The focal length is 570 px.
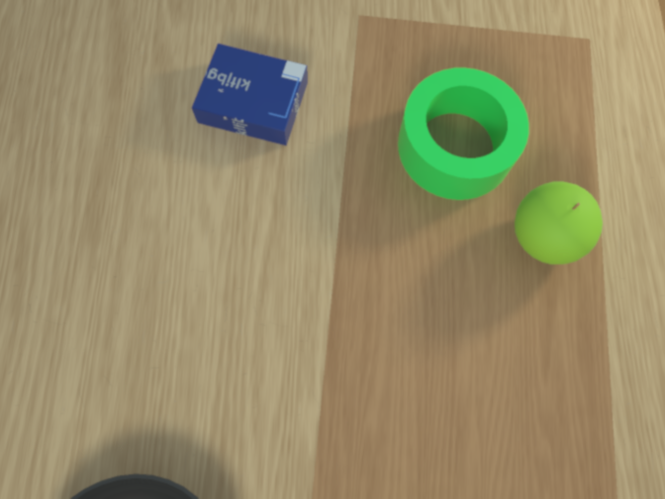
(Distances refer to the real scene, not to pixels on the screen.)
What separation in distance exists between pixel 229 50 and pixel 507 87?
27.0 centimetres

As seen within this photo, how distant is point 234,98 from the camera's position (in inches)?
21.31

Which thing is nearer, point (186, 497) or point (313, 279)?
point (186, 497)

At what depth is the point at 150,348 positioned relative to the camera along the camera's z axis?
496 mm

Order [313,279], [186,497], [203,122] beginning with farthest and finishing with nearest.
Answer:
1. [203,122]
2. [313,279]
3. [186,497]

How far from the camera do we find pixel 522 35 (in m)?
0.60

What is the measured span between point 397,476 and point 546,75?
42.7 cm

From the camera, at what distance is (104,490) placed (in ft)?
1.43

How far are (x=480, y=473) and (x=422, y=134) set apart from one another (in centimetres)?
29.7

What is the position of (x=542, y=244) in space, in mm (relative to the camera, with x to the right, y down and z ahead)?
(180, -5, 478)

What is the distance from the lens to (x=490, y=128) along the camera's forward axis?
1.832ft

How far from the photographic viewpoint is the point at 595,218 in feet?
1.54

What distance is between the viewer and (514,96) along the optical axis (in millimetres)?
525

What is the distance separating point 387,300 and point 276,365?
0.11 metres

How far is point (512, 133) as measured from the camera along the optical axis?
51.3 centimetres

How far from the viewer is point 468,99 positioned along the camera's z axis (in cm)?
54.7

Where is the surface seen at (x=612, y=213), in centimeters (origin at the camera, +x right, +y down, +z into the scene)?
(27.2, -3.5, 54.2)

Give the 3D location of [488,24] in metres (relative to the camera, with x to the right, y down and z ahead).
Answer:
(0.169, -0.245, 0.609)

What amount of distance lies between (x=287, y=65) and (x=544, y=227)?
286 millimetres

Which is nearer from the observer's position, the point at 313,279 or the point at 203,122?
the point at 313,279

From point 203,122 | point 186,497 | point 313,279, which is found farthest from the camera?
point 203,122

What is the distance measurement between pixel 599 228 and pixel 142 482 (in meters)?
0.42
